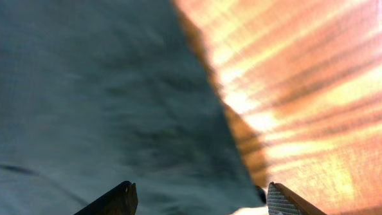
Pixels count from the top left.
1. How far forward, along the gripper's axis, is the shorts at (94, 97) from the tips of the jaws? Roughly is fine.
Approx. 4 cm
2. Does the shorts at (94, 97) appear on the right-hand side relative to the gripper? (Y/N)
N
